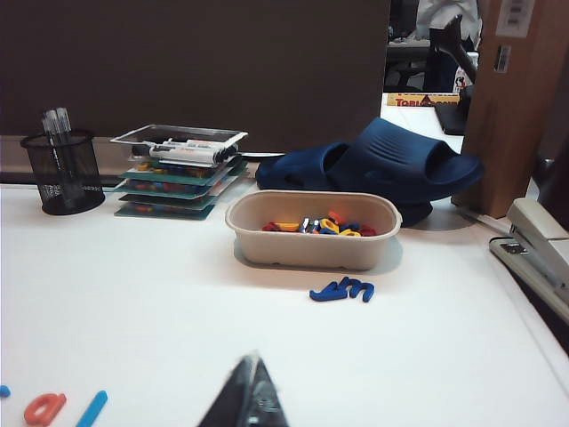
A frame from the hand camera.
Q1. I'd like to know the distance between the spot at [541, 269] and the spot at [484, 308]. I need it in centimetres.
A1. 8.0 centimetres.

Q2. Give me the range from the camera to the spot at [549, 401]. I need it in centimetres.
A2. 28.4 centimetres.

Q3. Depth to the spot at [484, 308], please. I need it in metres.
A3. 0.377 metres.

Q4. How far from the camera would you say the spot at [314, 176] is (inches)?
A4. 21.8 inches.

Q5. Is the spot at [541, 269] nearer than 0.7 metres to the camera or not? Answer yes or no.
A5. Yes.

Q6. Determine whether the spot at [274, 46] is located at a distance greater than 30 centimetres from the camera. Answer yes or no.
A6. Yes.

